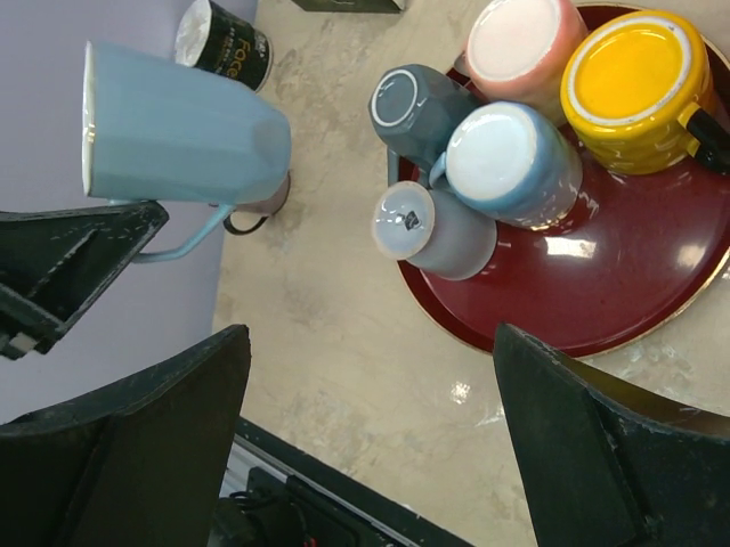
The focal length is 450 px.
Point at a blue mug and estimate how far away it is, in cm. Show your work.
Pixel: (176, 133)
Opposite edges: (82, 151), (289, 155)
Size in the image = √((289 - 82)² + (155 - 151)²) = 207 px
Physical size ≈ 11.2 cm
Distance = focal length · physical size / size in the image = 450 · 11.2 / 207 = 24.3 cm
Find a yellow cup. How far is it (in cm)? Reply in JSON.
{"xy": [637, 96], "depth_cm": 27.6}
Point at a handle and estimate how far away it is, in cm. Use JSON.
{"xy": [224, 210], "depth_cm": 28.6}
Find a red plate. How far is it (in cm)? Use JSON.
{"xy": [594, 282], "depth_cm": 36.4}
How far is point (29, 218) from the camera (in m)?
0.222
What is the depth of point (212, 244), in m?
0.734
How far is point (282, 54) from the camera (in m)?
0.655
